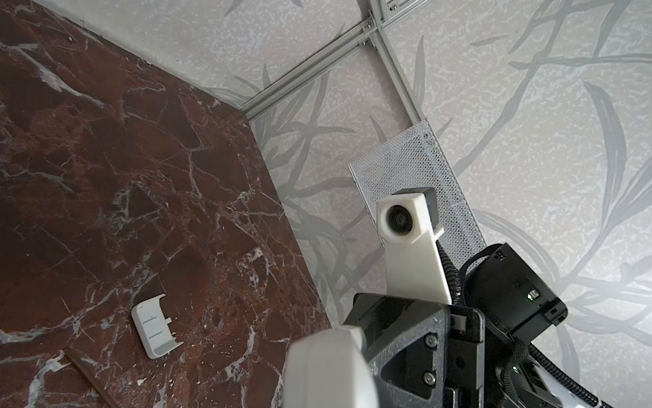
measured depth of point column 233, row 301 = 0.450 m
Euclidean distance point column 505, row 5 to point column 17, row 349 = 0.891 m
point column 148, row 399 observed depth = 0.289 m
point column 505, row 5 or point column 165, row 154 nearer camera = point column 165, row 154
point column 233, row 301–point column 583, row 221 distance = 0.682 m
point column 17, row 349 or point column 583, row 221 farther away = point column 583, row 221
